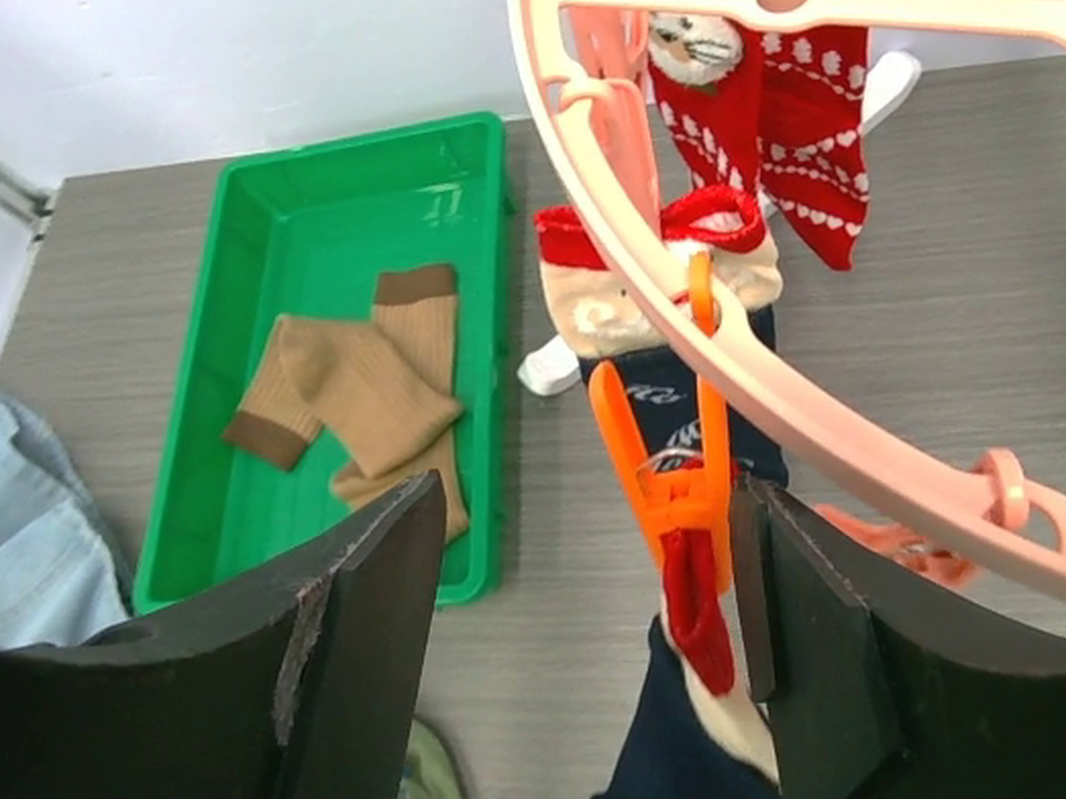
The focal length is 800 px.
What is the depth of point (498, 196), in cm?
57.8
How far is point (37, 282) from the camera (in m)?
0.74
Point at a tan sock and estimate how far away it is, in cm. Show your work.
Location: (357, 384)
Edges: (318, 418), (396, 349)
Apparent size = √((396 − 318)² + (418 − 349)²) = 104 px
Real size ≈ 7.4 cm
Depth = focal length × real size / apparent size = 800 × 7.4 / 104 = 56.9 cm
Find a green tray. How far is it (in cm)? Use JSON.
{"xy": [310, 221], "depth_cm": 68.8}
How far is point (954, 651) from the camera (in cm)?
7.1
